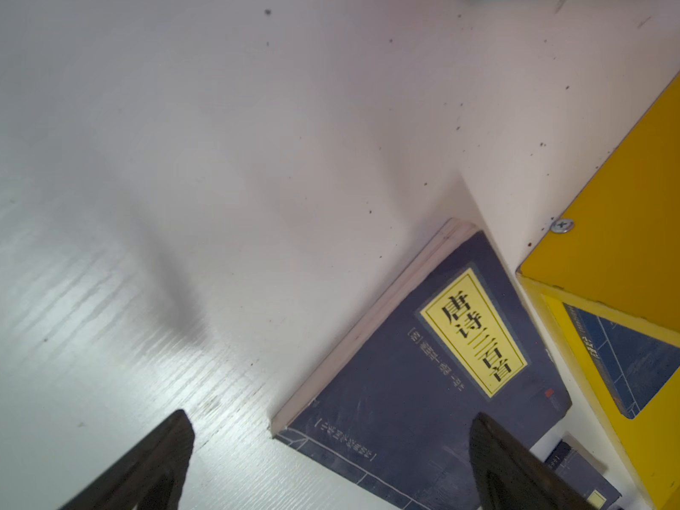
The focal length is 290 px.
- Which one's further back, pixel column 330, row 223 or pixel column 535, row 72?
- Pixel column 535, row 72.
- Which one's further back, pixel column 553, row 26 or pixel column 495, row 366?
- Pixel column 495, row 366.
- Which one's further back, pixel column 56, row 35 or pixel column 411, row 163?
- Pixel column 411, row 163.
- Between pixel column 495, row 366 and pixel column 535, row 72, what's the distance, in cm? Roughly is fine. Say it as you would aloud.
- Fifteen centimetres.
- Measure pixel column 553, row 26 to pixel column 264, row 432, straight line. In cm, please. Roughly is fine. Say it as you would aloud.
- Twenty-three centimetres.
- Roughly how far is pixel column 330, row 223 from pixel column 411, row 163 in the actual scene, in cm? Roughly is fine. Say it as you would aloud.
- Five centimetres.
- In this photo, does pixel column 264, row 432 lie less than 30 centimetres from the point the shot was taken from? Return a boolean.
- True
